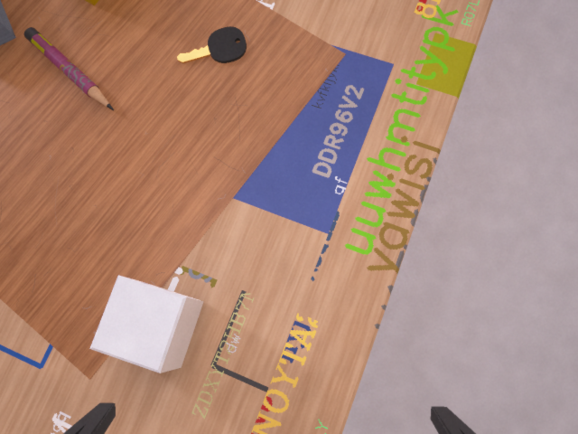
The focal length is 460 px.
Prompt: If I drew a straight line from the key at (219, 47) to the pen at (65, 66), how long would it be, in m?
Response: Approx. 0.114 m.

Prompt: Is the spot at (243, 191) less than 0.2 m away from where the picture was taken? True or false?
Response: False.

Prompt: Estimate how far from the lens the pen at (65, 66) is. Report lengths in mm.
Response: Approx. 332 mm.

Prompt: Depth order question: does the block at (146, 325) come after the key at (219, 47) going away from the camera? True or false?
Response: False.

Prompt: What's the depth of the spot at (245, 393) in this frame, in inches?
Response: Approx. 11.0 in.

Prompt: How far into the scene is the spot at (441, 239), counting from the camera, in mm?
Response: Approx. 1014 mm.

